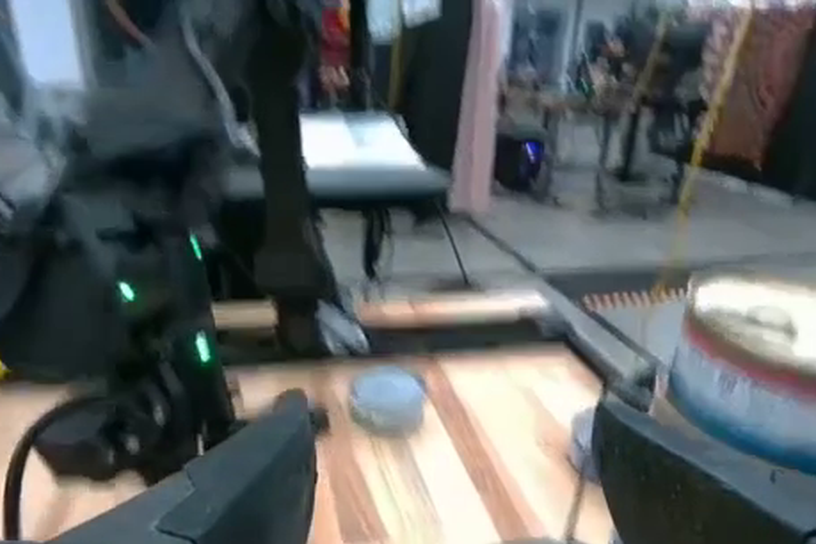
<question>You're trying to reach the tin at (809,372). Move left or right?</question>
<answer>right</answer>
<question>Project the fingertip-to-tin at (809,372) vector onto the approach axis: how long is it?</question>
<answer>Roughly 0.071 metres ahead of the tips.</answer>
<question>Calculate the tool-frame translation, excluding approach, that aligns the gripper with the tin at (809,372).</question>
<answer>Move 0.118 metres right and 0.023 metres down.</answer>
